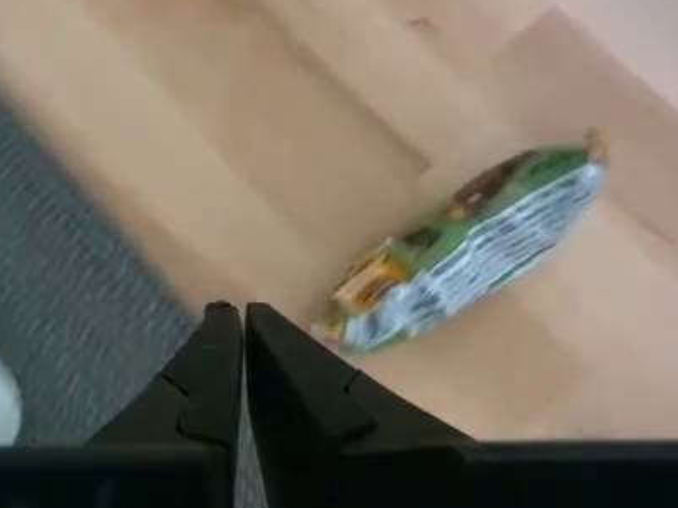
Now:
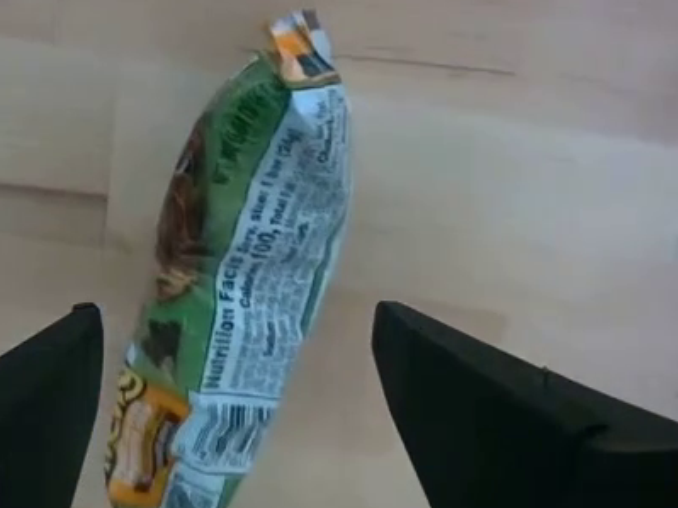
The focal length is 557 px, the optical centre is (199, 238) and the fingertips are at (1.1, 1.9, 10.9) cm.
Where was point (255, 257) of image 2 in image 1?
[500, 231]
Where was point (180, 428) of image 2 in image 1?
[400, 286]
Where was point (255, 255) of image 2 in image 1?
[500, 231]
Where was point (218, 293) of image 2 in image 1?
[469, 234]
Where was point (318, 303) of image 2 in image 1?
[505, 282]
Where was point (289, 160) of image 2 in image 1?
[559, 192]
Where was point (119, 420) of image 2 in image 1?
[358, 268]
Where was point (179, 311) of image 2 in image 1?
[445, 229]
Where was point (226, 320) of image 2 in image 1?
[463, 251]
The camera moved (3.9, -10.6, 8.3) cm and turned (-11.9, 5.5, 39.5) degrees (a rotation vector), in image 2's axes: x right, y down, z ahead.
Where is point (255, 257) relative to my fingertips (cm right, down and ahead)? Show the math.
Match in image 1: (500, 231)
Lens distortion: small
With the camera's turn undone = (500, 231) rotated by (11.9, -5.5, -39.5) degrees = (341, -53)
Disparity in y = -53 - 257 = -310 px
Pixels from centre = -53 - 238 = -291 px
Depth = (focal length * move down - pixels from centre * move ahead) / disparity = (557 * (-10.6) - (-291) * 8.3) / (-310) = (-5904.2 - (-2415.3)) / (-310) = -3488.9 / (-310) = 11.3 cm
Right of the camera = (x - centre x) * depth / focal length = (255 - 199) * 11.3 / 557 = 1.1 cm
Down from the camera = (y - centre y) * depth / focal length = (257 - 238) * 11.3 / 557 = 0.4 cm
From the fingertips = (right, down, depth) - fingertips = (1.1, 0.4, 11.3) - (1.1, 1.9, 10.9) = (0.0, -1.5, 0.4) cm
Between the fingers? maybe
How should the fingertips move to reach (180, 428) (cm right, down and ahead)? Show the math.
Match in image 1: (400, 286)
Lens distortion: small
With the camera's turn undone = (400, 286) rotated by (11.9, -5.5, -39.5) degrees = (296, 58)
Disparity in y = 58 - 428 = -370 px
Pixels from centre = 58 - 238 = -180 px
Depth = (focal length * move down - pixels from centre * move ahead) / disparity = (557 * (-10.6) - (-180) * 8.3) / (-370) = (-5904.2 - (-1494)) / (-370) = -4410.2 / (-370) = 11.9 cm
Right of the camera = (x - centre x) * depth / focal length = (180 - 199) * 11.9 / 557 = -0.4 cm
Down from the camera = (y - centre y) * depth / focal length = (428 - 238) * 11.9 / 557 = 4.1 cm
From the fingertips = (right, down, depth) - fingertips = (-0.4, 4.1, 11.9) - (1.1, 1.9, 10.9) = (-1.5, 2.2, 1.0) cm
Between the fingers? no
